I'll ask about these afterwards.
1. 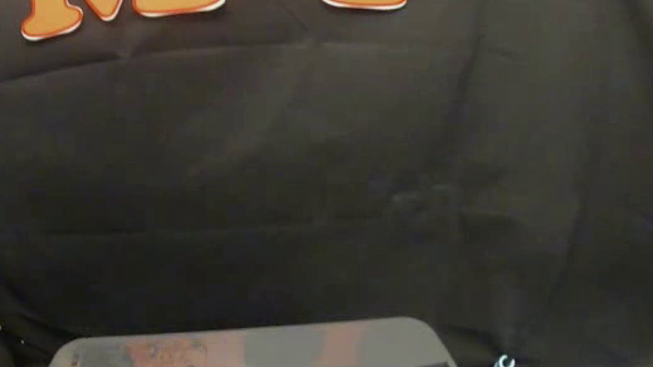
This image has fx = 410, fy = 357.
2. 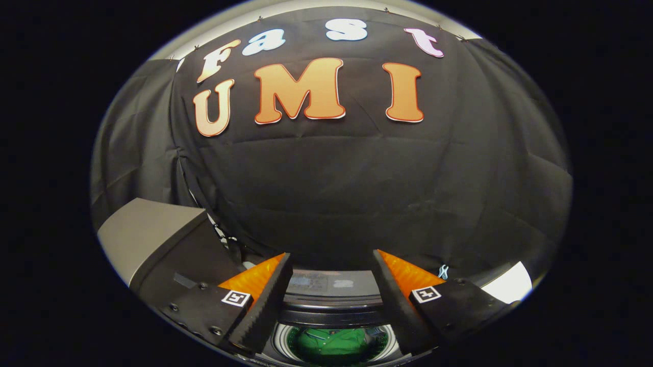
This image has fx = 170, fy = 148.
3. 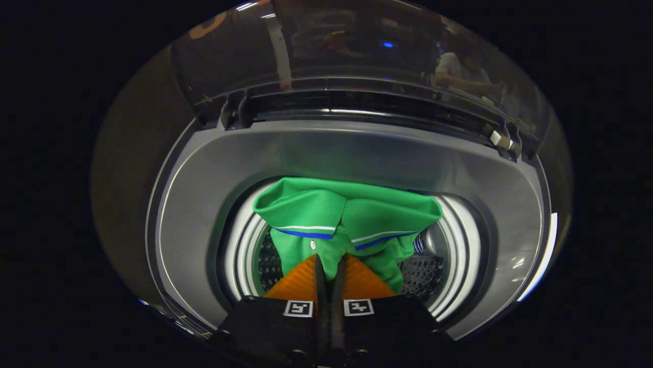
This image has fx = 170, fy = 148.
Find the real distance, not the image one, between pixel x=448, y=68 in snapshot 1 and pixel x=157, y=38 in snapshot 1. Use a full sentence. The actual distance between pixel x=448, y=68 in snapshot 1 and pixel x=157, y=38 in snapshot 1 is close to 502 mm.
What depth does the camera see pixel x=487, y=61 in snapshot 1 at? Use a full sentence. Along the camera's viewing axis, pixel x=487, y=61 in snapshot 1 is 717 mm out.
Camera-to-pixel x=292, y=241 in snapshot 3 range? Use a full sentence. Pixel x=292, y=241 in snapshot 3 lies at roughly 141 mm from the camera.
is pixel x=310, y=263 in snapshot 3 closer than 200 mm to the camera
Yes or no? Yes
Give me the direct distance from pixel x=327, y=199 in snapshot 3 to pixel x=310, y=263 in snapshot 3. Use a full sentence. A straight line from pixel x=327, y=199 in snapshot 3 to pixel x=310, y=263 in snapshot 3 would be 60 mm long.
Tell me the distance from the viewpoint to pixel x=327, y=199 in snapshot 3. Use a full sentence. Looking through the camera, pixel x=327, y=199 in snapshot 3 is about 121 mm away.
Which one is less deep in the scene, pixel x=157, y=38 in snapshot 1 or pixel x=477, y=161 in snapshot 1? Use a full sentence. From the camera's viewpoint, the closer of pixel x=157, y=38 in snapshot 1 and pixel x=477, y=161 in snapshot 1 is pixel x=157, y=38 in snapshot 1.
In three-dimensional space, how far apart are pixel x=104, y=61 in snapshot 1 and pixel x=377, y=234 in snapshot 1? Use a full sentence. The distance separating pixel x=104, y=61 in snapshot 1 and pixel x=377, y=234 in snapshot 1 is roughly 615 mm.
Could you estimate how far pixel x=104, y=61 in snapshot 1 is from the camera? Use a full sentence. Relative to the camera, pixel x=104, y=61 in snapshot 1 sits at a depth of 619 mm.
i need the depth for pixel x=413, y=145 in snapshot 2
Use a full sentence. From the lens, pixel x=413, y=145 in snapshot 2 is about 575 mm away.
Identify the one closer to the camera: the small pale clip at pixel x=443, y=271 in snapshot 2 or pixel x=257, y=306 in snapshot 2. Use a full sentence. Weighing the small pale clip at pixel x=443, y=271 in snapshot 2 against pixel x=257, y=306 in snapshot 2 for camera distance, the nearer is pixel x=257, y=306 in snapshot 2.
